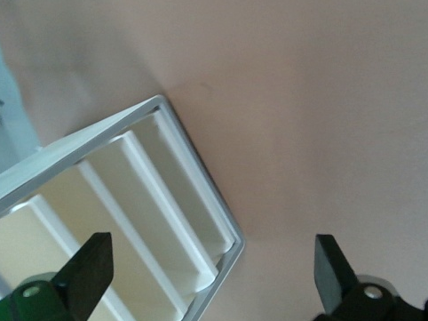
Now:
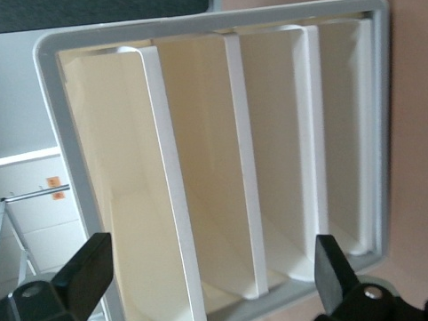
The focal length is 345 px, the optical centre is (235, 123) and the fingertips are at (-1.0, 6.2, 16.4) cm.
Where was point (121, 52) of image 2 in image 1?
[14, 211]
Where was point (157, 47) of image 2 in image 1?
[40, 194]
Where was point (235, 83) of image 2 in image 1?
[99, 189]
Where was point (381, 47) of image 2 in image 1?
[173, 122]
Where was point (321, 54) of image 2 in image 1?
[141, 142]
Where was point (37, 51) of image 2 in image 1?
out of view
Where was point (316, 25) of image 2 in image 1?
[130, 129]
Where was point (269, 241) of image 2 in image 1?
[173, 280]
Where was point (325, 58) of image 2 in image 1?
[144, 143]
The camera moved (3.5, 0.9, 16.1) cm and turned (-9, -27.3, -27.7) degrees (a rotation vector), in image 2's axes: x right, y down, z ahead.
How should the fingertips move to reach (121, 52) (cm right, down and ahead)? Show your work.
Same point in image 1: (14, 211)
Lens distortion: small
Corrected for the turn = (14, 211) rotated by (9, 27.3, 27.7) degrees = (198, 89)
Parallax in x = 198 − 121 = 77 px
Pixels from centre = 198 − 235 = -37 px
Depth = (focal length × move right − pixels from centre × move ahead) ÷ parallax = (345 × 3.5 − (-37) × 16.1) ÷ 77 = (1207.5 − (-595.7)) ÷ 77 = 1803.2 ÷ 77 = 23.4 cm
Right of the camera = (x − centre x) × depth ÷ focal length = (121 − 235) × 23.4 ÷ 345 = -7.7 cm
Down from the camera = (y − centre y) × depth ÷ focal length = (52 − 123) × 23.4 ÷ 345 = -4.8 cm
Offset = (right, down, depth) − fingertips = (-7.7, -4.8, 23.4) − (-1.0, 6.2, 16.4) = (-6.7, -11.0, 7.0) cm
Between the fingers? no
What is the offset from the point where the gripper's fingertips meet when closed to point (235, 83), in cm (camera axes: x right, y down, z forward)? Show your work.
Same point in image 1: (99, 189)
Lens distortion: small, but the point shifts too little to triangulate reliably
Depth by eye ≈ 27.9 cm
Right of the camera = (x − centre x) × depth ÷ focal length = (235 − 235) × 27.9 ÷ 345 = 0.0 cm
Down from the camera = (y − centre y) × depth ÷ focal length = (83 − 123) × 27.9 ÷ 345 = -3.2 cm
Offset = (right, down, depth) − fingertips = (0.0, -3.2, 27.9) − (-1.0, 6.2, 16.4) = (1.0, -9.4, 11.5) cm
Between the fingers? no
